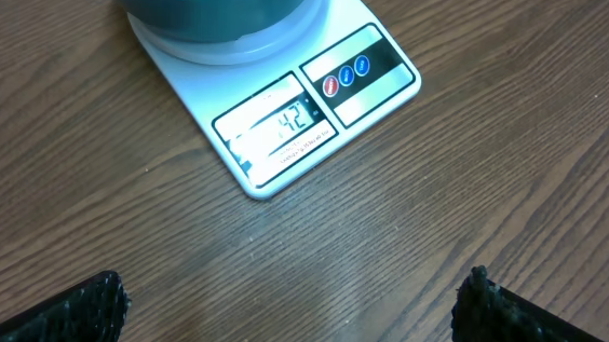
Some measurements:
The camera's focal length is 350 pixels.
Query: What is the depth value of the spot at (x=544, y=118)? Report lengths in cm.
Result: 27.0 cm
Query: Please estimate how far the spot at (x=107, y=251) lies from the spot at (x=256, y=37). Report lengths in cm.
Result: 17.0 cm
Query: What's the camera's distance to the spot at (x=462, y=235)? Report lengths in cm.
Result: 24.1 cm
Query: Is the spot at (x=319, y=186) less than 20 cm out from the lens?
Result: no
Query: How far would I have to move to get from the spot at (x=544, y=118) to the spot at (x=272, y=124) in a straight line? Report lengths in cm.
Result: 20.9 cm
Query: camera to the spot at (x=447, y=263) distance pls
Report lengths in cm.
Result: 23.5 cm
